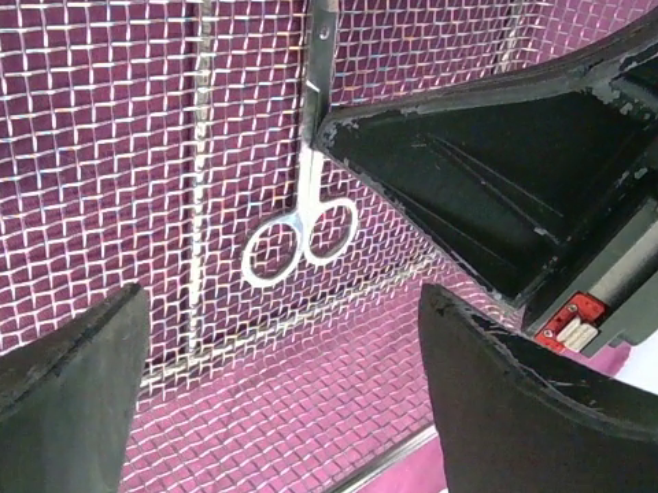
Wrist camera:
Q: Measure the spot at column 305, row 356 to the spot at column 513, row 217, straight line. [mm]
A: 122 mm
Q: Depth estimate for the spot at column 513, row 217, please. [mm]
A: 168 mm
Q: Guess how far the spot at column 398, row 34 is from the lens. [mm]
A: 209 mm
Q: What distance separates the spot at column 458, row 174 from the camera (mm)?
A: 171 mm
Q: Guess how far the spot at column 609, row 23 is from the lens. [mm]
A: 243 mm
